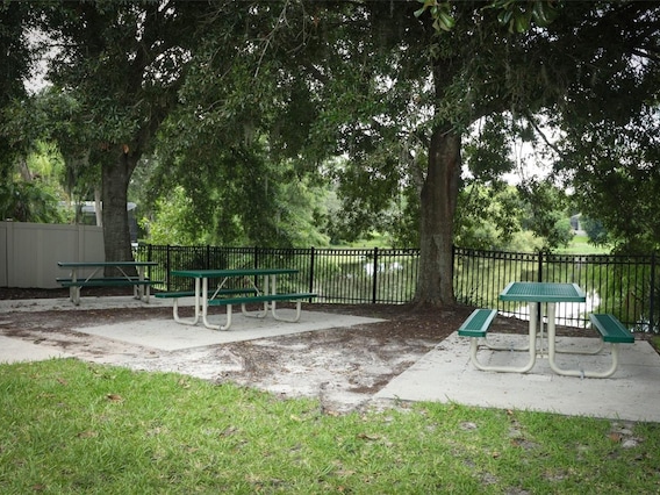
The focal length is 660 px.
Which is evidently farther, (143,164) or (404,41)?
(143,164)

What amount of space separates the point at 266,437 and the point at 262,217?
1537 cm

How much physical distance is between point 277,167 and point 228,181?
5.17ft

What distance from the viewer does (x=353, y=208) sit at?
61.1 ft

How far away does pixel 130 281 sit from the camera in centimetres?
1324

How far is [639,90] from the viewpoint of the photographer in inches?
470

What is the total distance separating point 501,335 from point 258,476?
21.7 feet

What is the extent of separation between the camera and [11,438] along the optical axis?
14.6 feet

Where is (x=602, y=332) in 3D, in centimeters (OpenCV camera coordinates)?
(259, 81, 616)

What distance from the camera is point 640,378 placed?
258 inches

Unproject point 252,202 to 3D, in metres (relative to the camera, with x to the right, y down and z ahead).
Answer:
(-2.29, -1.33, 19.50)

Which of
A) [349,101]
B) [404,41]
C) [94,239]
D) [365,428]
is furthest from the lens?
[94,239]

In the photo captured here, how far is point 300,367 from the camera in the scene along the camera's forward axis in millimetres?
6975

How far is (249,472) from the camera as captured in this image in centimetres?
392

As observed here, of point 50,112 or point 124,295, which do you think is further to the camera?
point 124,295

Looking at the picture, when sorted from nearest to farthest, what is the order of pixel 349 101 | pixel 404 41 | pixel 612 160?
1. pixel 349 101
2. pixel 404 41
3. pixel 612 160

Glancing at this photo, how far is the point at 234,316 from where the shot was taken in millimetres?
11585

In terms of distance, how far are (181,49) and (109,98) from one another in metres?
2.13

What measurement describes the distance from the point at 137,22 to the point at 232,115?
3799mm

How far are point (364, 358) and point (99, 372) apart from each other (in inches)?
115

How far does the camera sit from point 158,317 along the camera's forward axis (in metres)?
11.1

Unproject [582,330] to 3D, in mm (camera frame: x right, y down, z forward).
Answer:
(4264, 1402, 10960)
